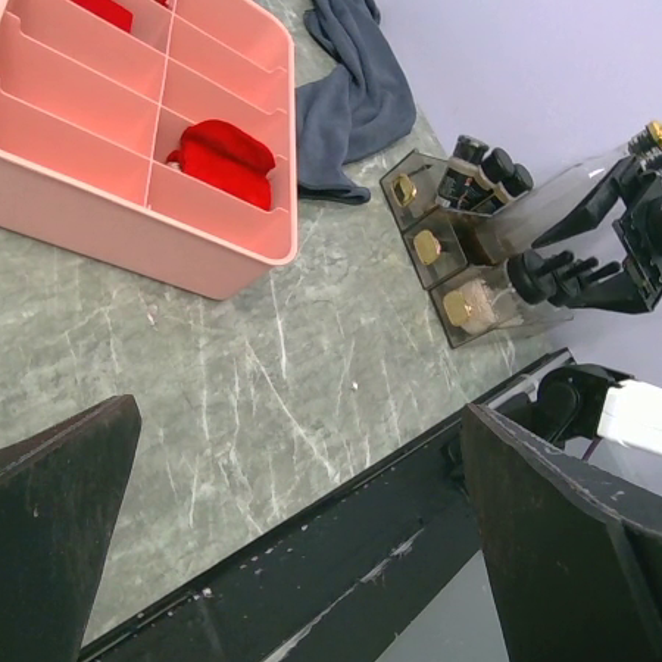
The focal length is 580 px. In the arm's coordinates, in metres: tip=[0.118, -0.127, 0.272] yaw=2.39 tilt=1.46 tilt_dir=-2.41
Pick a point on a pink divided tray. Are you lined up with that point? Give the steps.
Pink divided tray: at (77, 106)
Going straight down, the gripper lands at: (19, 561)
Error right in the picture ~ -0.055 m (measured in the arm's xy plane; from this camera angle, the point appears right of the landing spot)
Error up in the picture ~ 0.322 m
Picture right, in the arm's axes = (cos(yaw), sin(yaw)) = (cos(2.39), sin(2.39)) = (-0.731, 0.683)
Picture up, in the arm's axes = (-sin(yaw), cos(yaw)) = (-0.683, -0.731)
Move = error right * picture right + error up * picture up = -0.055 * (-0.731, 0.683) + 0.322 * (-0.683, -0.731) = (-0.180, -0.273) m
Target = tip + move = (0.118, -0.127) + (-0.180, -0.273) = (-0.062, -0.400) m
Length of the move = sqrt((-0.180)**2 + (-0.273)**2) = 0.327 m
Lined up (within 0.02 m)? 0.327 >= 0.02, so no
